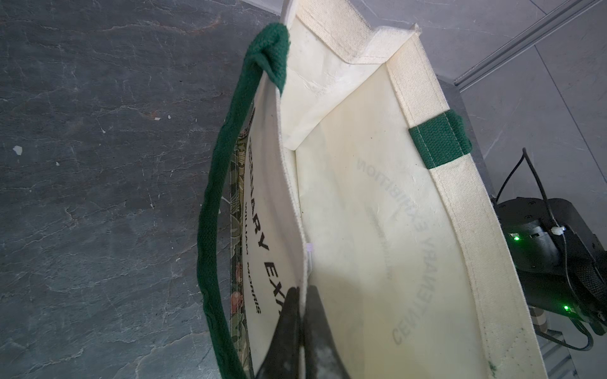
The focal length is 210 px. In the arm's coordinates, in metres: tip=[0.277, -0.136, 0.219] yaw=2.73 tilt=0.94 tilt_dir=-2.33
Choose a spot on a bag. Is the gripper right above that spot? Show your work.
Bag: pixel (370, 219)
Where the gripper would land: (235, 286)
Gap right in the image ≈ 0.124 m
Gap up in the image ≈ 0.067 m
Image right, in the arm's axes = (cos(yaw), sin(yaw)) = (cos(2.73), sin(2.73)) = (-0.916, 0.400)
Image up, in the arm's axes = (-sin(yaw), cos(yaw)) = (-0.400, -0.916)
Move = gap right × image right + gap up × image up = 0.124 × (-0.916, 0.400) + 0.067 × (-0.400, -0.916) = (-0.140, -0.012) m
New position = tip + move = (0.277, -0.136) + (-0.140, -0.012) = (0.137, -0.148) m
Distance to move = √((-0.140)² + (-0.012)²) = 0.141 m
Lined up (within 0.02 m)? 0.141 ≥ 0.02, so no
